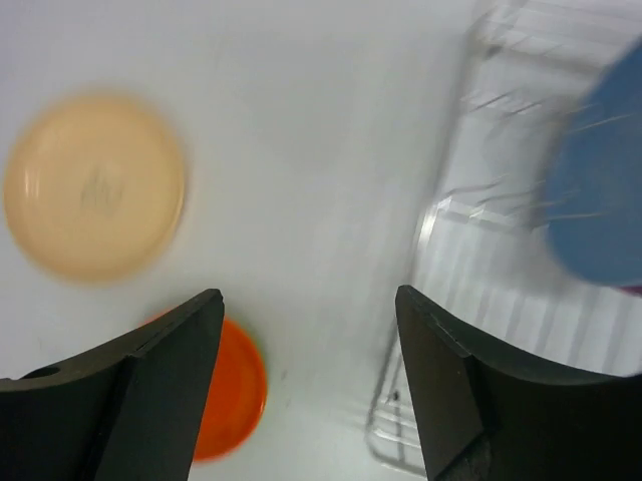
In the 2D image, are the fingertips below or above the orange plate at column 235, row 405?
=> above
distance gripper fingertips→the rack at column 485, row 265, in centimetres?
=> ~30.5 cm
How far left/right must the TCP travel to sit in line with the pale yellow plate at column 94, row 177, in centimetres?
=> left 24.8 cm
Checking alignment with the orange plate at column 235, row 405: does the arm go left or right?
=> left
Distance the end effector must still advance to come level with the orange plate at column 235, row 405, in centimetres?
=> ~5.1 cm
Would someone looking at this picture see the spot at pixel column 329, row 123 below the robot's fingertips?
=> no
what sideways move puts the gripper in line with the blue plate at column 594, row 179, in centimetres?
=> right 20.9 cm
